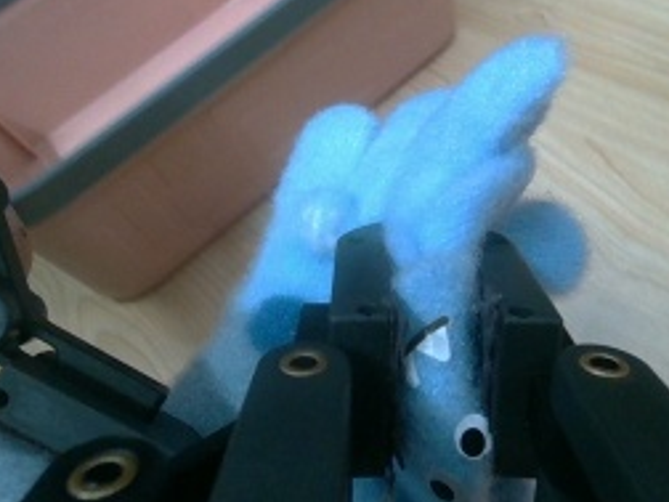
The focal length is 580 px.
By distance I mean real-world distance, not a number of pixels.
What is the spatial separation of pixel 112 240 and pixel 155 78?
6.94 inches

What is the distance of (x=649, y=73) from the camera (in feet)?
0.879

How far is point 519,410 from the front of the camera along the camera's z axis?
7.6cm

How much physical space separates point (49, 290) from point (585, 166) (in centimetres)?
27.6

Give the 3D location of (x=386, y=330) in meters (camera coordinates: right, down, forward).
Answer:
(0.007, 0.010, 0.076)

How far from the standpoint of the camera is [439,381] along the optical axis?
8.0 cm

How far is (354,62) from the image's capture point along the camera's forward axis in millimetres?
282

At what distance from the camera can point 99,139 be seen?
223 mm

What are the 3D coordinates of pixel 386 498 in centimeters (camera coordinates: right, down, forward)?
(0.8, 3.6, 8.4)

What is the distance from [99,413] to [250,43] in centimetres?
18.8

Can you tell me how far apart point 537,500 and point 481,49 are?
284 mm

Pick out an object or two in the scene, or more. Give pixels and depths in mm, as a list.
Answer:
- pink plastic tub (200, 78): 231 mm

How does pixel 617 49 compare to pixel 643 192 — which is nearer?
pixel 643 192

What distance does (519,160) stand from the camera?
90 mm

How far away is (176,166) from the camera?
25.2 cm

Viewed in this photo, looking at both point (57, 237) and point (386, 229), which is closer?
point (386, 229)

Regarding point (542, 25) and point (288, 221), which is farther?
point (542, 25)

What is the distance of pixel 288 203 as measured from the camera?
10.1 centimetres
